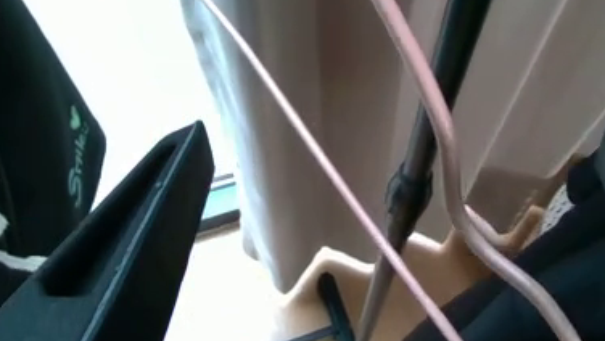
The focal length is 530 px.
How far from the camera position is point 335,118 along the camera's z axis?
72.4 centimetres

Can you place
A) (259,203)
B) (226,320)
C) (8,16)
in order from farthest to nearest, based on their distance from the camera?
(226,320) → (259,203) → (8,16)

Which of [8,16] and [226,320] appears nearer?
[8,16]

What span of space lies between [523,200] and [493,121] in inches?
15.04

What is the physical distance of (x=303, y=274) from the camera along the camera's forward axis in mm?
1159

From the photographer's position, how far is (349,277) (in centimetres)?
118.6

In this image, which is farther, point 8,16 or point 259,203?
point 259,203

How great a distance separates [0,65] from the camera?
0.339 metres

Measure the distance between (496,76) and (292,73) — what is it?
26.0 cm

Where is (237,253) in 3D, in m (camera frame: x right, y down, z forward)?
(-0.145, 0.189, 1.234)

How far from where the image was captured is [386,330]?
3.681ft

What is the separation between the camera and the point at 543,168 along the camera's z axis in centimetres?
93.1

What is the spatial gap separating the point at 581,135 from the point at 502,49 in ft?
1.166

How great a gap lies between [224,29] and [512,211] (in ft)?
2.682

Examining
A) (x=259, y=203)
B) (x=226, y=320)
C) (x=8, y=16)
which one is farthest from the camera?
(x=226, y=320)

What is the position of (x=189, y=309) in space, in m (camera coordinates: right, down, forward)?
(-0.239, 0.298, 1.168)

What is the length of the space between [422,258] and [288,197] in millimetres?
527

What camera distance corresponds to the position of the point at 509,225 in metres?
1.149

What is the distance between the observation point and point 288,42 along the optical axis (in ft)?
1.844

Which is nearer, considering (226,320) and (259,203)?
(259,203)

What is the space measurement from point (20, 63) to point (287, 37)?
0.269m

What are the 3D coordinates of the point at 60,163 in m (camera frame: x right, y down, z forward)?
(-0.175, -0.006, 0.407)

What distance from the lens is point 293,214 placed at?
0.871m
